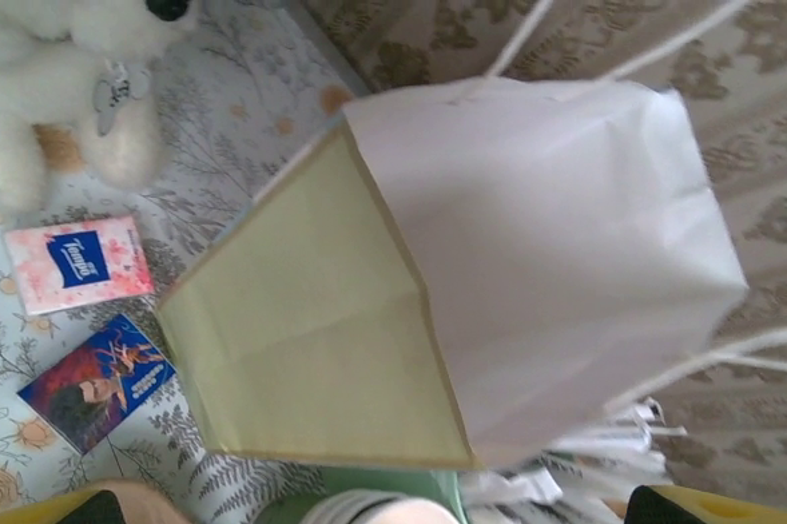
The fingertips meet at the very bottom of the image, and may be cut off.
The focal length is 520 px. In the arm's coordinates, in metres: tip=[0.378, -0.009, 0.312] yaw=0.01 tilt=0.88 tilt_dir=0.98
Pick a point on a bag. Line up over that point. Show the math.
Bag: at (378, 334)
Where the gripper would land: (113, 468)
Gap right in the picture ~ 0.031 m
Gap up in the picture ~ 0.044 m
Picture right, in the arm's axes = (cos(yaw), sin(yaw)) = (cos(0.01), sin(0.01)) = (1.000, 0.010)
Picture up, in the arm's axes = (-sin(yaw), cos(yaw)) = (-0.010, 1.000)
Move = gap right * picture right + gap up * picture up = 0.031 * (1.000, 0.010) + 0.044 * (-0.010, 1.000) = (0.031, 0.044) m
Target = tip + move = (0.378, -0.009) + (0.031, 0.044) = (0.409, 0.035) m
Distance to move = sqrt(0.031**2 + 0.044**2) = 0.054 m
Already lined up (within 0.02 m)? 0.054 >= 0.02, so no
